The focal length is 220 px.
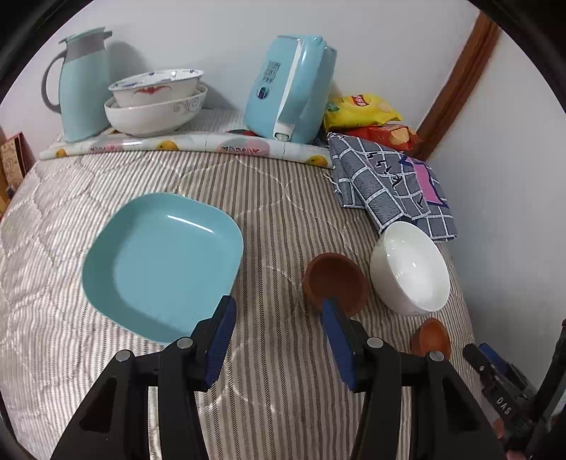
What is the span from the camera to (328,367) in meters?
0.189

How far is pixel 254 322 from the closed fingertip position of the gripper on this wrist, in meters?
0.082

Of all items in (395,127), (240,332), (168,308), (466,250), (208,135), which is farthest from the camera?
(466,250)

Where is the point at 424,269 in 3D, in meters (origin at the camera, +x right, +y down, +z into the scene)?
(0.202, 0.033, 0.253)

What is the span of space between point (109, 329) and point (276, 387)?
17.0cm

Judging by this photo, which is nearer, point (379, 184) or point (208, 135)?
point (379, 184)

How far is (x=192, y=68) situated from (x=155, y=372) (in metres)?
0.515

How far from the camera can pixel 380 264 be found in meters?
0.218

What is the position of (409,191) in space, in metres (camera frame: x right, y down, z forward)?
(0.239, -0.099, 0.339)

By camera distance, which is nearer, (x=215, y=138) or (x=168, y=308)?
(x=168, y=308)

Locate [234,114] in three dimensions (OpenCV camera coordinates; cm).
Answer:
(-10.0, -28.9, 40.7)

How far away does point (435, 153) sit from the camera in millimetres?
478

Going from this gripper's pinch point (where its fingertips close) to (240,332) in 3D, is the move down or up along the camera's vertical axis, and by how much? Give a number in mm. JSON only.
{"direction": "down", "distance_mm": 46}

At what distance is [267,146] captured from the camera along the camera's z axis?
0.315 m

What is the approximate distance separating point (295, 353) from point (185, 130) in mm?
396

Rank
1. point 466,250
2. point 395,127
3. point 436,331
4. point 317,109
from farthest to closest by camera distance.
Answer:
point 466,250 > point 395,127 > point 317,109 > point 436,331

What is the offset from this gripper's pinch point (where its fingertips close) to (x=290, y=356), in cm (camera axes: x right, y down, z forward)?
(1.0, 7.0, 5.8)

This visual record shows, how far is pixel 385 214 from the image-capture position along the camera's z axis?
26.0cm

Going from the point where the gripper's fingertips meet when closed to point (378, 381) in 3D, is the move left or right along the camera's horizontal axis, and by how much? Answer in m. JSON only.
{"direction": "right", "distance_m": 0.032}

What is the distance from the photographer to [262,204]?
11.10 inches

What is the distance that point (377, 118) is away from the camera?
1.179 feet

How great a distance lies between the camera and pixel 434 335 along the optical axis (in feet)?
0.722

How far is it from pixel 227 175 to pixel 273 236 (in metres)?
0.118

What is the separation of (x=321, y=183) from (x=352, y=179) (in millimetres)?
57

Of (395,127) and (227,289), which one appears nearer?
(227,289)

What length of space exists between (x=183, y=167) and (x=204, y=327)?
271 millimetres

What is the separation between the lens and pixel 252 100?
32.2cm
